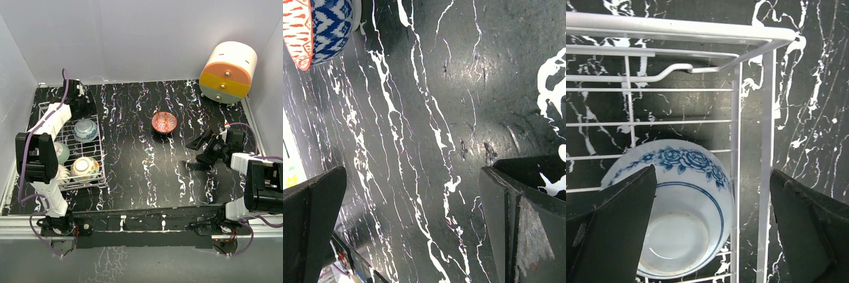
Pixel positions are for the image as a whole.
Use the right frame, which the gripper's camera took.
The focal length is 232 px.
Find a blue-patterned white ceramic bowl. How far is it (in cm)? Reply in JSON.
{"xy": [677, 218], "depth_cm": 15.2}
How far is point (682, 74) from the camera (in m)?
0.23
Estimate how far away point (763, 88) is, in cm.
24.9
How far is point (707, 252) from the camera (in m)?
0.17
